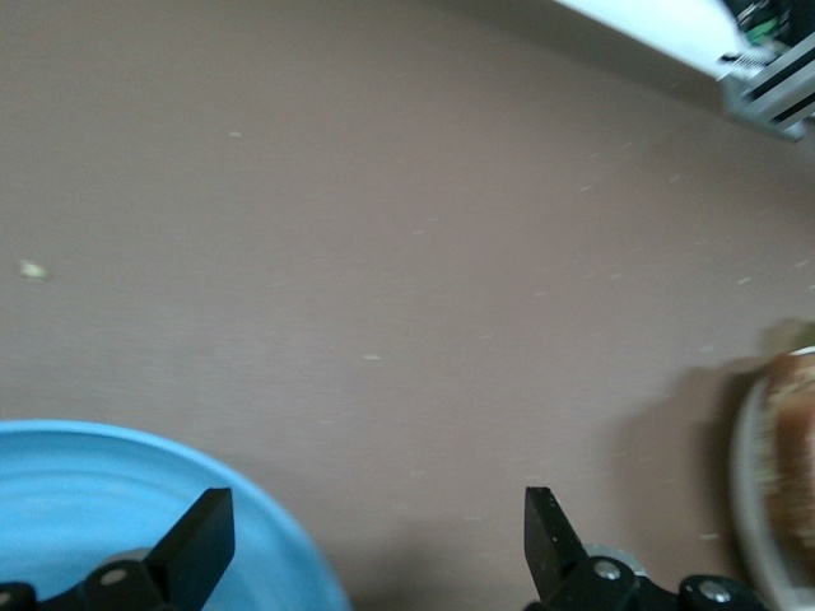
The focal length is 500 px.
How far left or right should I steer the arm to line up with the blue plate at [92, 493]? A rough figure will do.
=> That's 4 inches to the left.
